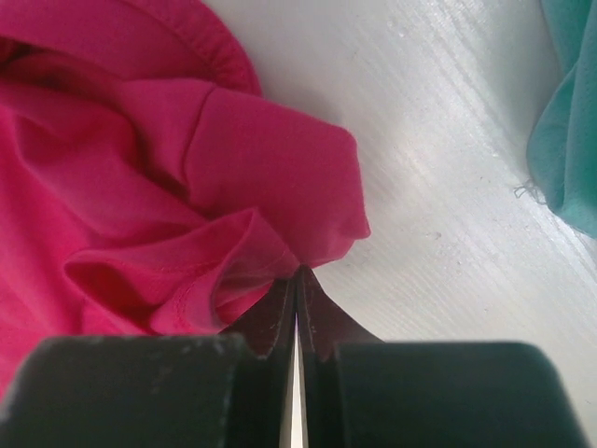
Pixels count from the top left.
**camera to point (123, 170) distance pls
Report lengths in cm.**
11.5cm or so.

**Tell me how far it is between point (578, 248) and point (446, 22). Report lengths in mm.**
Estimated: 100mm.

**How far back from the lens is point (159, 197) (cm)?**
Approximately 11.8cm.

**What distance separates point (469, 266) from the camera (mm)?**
Approximately 150mm.

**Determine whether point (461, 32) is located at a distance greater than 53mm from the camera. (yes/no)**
Yes.

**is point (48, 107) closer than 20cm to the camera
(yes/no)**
Yes.

